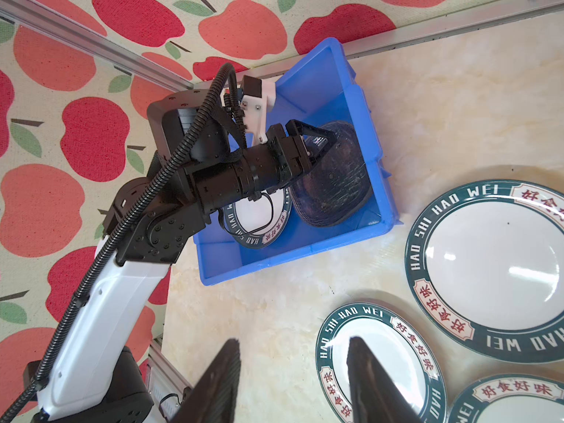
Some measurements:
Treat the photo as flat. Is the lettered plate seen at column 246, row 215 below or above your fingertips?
above
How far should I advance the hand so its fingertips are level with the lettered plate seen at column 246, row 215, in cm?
39.3 centimetres
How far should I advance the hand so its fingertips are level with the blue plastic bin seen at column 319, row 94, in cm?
36.8 centimetres
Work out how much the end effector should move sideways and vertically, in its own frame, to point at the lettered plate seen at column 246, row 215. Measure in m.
left by 0.092 metres / down by 0.150 metres
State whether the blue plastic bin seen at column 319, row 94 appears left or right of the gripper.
right
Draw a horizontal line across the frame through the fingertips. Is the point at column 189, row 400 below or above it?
below
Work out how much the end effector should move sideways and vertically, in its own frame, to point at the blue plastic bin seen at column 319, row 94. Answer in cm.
right by 4.7 centimetres / up by 6.6 centimetres
